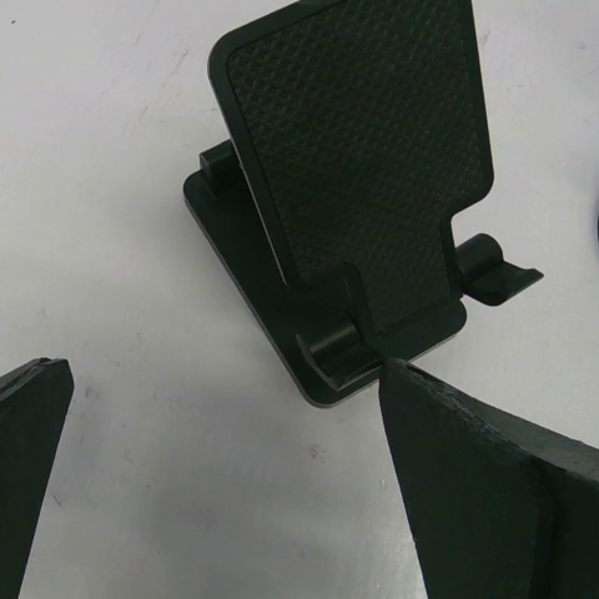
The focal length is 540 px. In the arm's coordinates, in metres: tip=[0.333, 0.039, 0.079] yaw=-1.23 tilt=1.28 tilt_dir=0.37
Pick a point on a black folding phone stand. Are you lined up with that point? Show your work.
Black folding phone stand: at (326, 196)
Spot straight below the gripper: (235, 421)
Gap right in the picture ≈ 0.030 m
Gap up in the picture ≈ 0.043 m
Picture right, in the arm's axes = (cos(yaw), sin(yaw)) = (cos(-1.23), sin(-1.23)) = (0.334, -0.942)
Picture up, in the arm's axes = (-sin(yaw), cos(yaw)) = (0.942, 0.334)
Move = gap right * picture right + gap up * picture up = 0.030 * (0.334, -0.942) + 0.043 * (0.942, 0.334) = (0.051, -0.014) m
New position = tip + move = (0.333, 0.039) + (0.051, -0.014) = (0.384, 0.025) m
Distance to move = sqrt(0.051^2 + (-0.014)^2) = 0.053 m
Lined up (within 0.02 m)? 0.053 >= 0.02, so no
